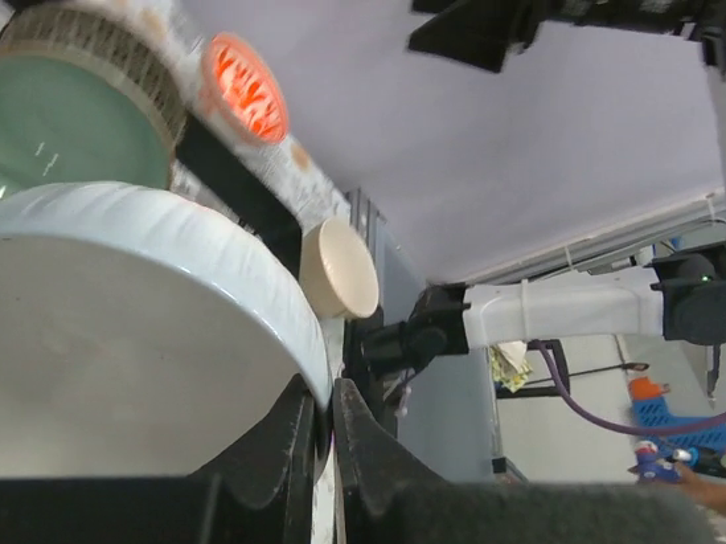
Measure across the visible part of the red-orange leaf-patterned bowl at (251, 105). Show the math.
Physical span ≈ 11.3 cm
Opposite edges: (202, 57), (283, 138)
Span in the image = √((283 − 202)² + (138 − 57)²) = 115 px
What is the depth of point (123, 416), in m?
0.178
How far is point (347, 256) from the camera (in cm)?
59.5
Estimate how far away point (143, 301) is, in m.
0.166
